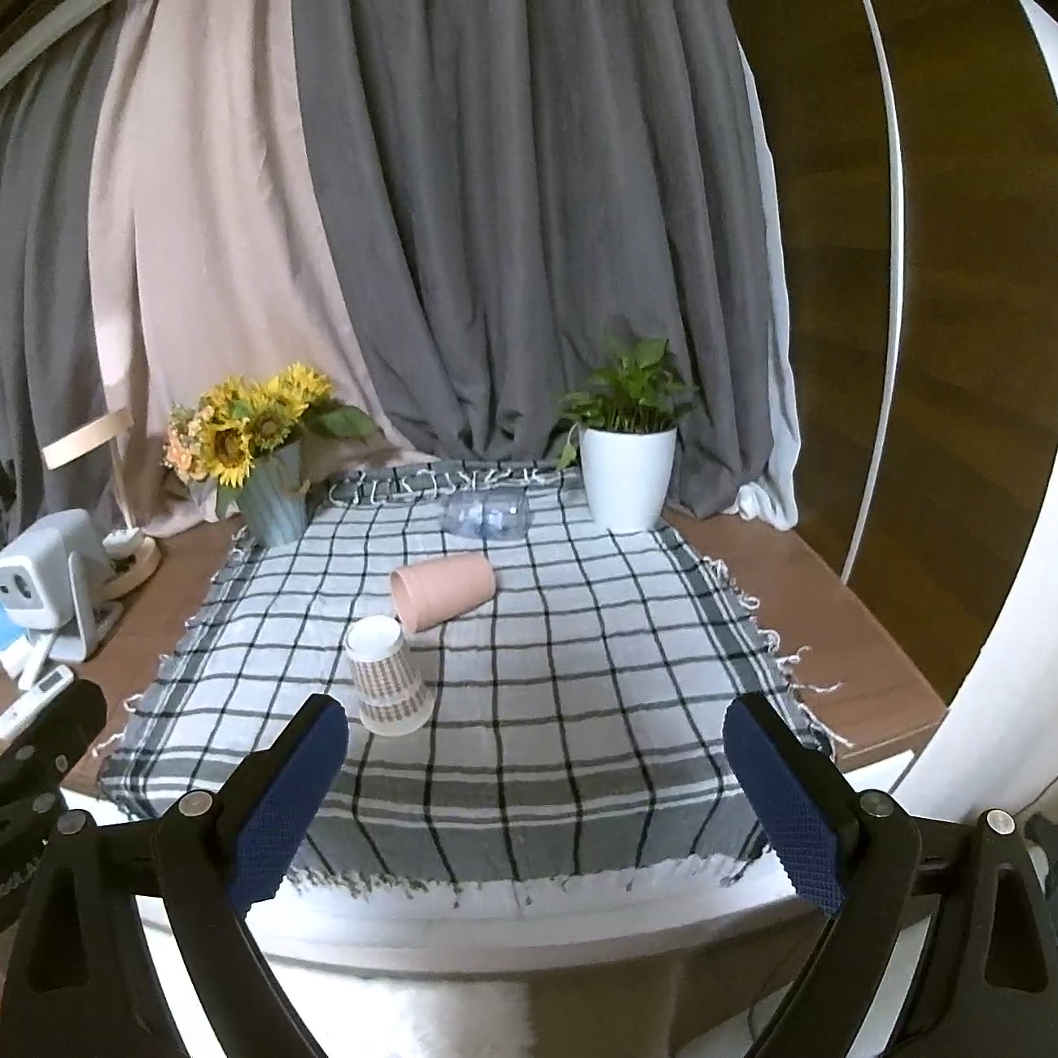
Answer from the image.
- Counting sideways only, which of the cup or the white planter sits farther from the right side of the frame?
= the cup
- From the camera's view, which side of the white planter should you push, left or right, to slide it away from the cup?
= left
